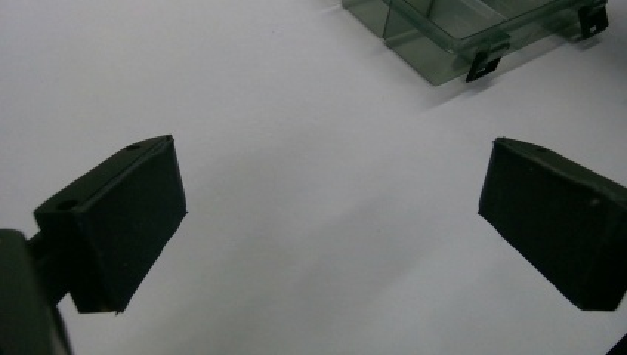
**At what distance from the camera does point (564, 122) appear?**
The camera is separated from point (564, 122) by 0.223 m.

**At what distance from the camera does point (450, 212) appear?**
The camera is separated from point (450, 212) by 0.180 m.

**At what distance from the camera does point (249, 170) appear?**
The camera is separated from point (249, 170) by 0.188 m.

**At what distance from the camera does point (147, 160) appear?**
The camera is separated from point (147, 160) by 0.077 m.

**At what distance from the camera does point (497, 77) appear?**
The camera is separated from point (497, 77) by 0.245 m.

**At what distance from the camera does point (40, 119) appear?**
The camera is separated from point (40, 119) by 0.200 m.

